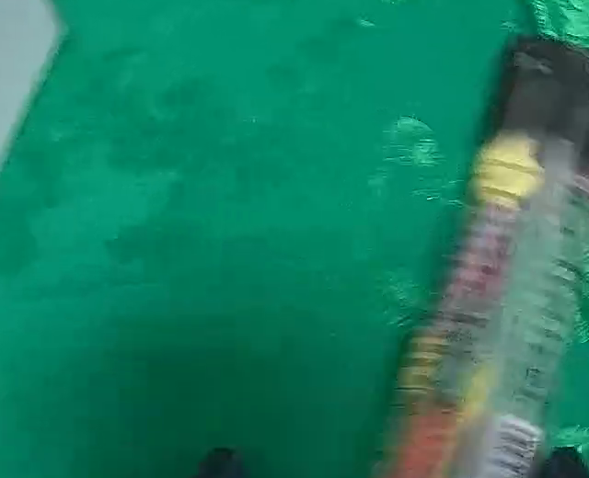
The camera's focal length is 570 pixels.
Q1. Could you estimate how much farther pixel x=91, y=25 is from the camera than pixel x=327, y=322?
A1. 108 millimetres.

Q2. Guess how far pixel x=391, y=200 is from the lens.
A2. 165 millimetres.

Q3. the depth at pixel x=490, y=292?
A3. 129 millimetres.

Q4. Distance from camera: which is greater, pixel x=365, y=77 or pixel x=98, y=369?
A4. Pixel x=365, y=77.

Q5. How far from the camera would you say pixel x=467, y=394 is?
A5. 113 millimetres.

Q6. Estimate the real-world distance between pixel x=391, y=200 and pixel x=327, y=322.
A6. 43 millimetres.

